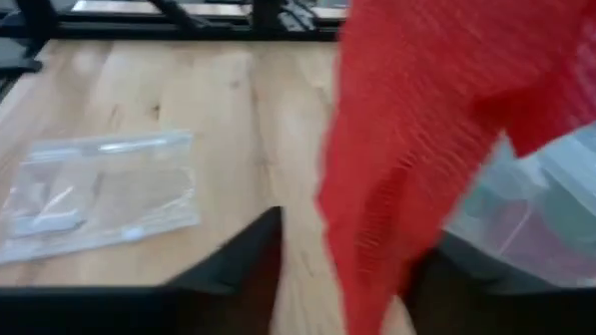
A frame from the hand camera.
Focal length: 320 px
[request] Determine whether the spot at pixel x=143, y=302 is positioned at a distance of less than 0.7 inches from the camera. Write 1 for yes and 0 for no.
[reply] 0
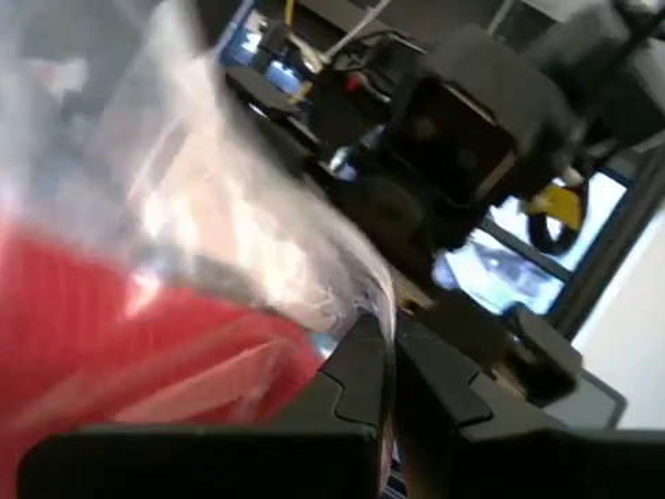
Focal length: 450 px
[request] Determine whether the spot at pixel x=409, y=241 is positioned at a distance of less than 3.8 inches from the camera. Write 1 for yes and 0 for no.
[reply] 0
